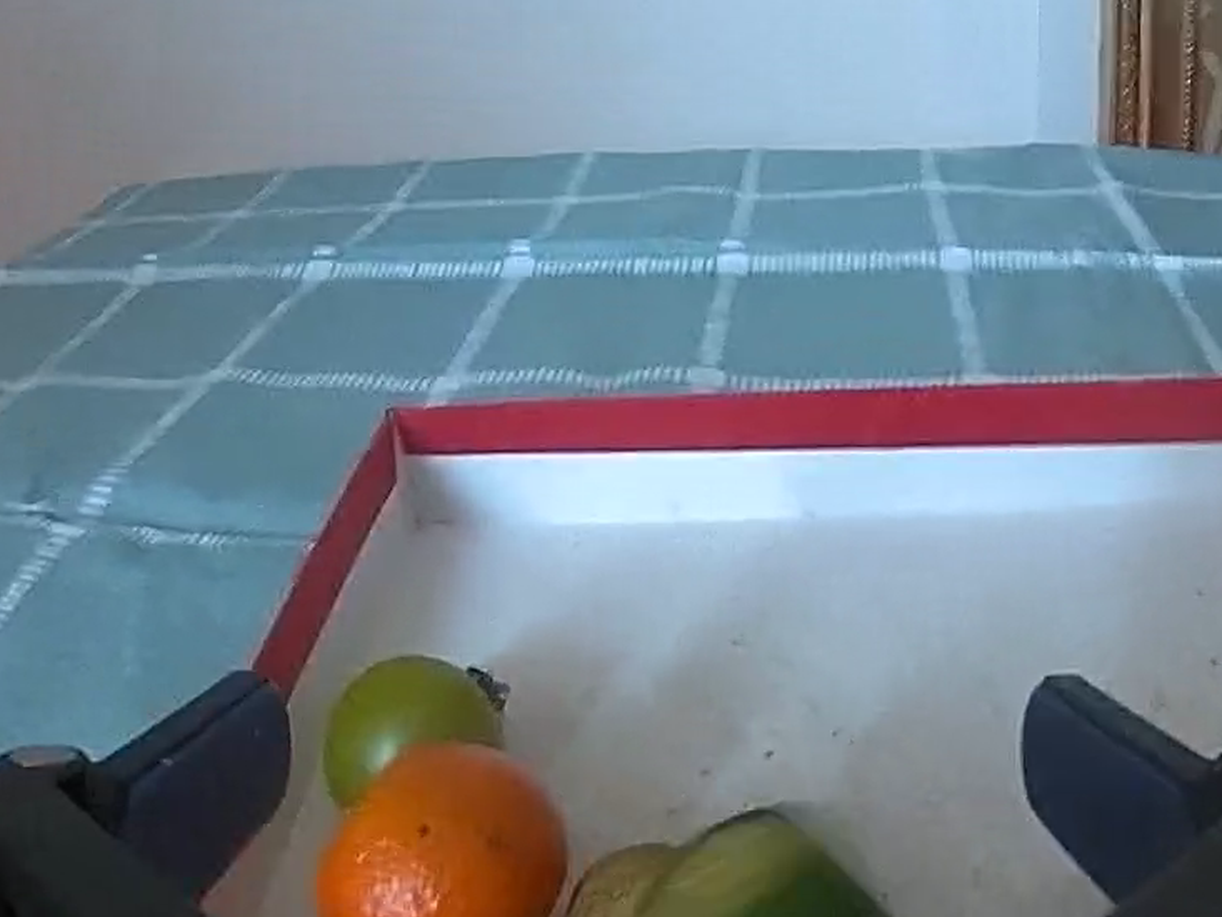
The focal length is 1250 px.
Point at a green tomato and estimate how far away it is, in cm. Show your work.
Location: (407, 702)
Edges: (323, 749), (494, 681)
Apparent size = √((494 − 323)² + (749 − 681)²) = 184 px
True size ≈ 3.5 cm
Depth = focal length × true size ÷ apparent size = 1250 × 3.5 ÷ 184 = 23.8 cm
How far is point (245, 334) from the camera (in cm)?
47.2
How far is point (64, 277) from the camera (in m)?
0.55
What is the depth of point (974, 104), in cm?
90.3
